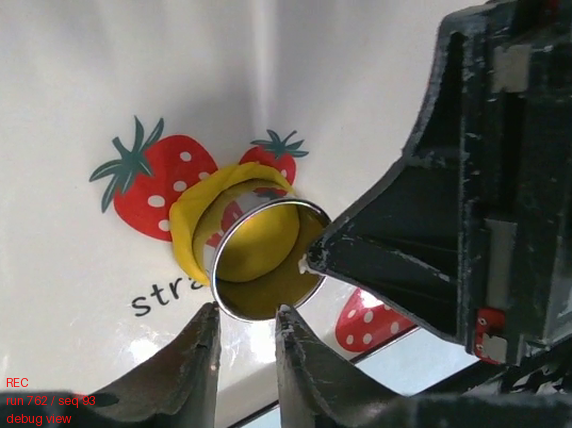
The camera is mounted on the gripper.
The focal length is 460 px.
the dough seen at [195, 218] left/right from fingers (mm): 24 left
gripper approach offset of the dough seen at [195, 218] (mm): 62
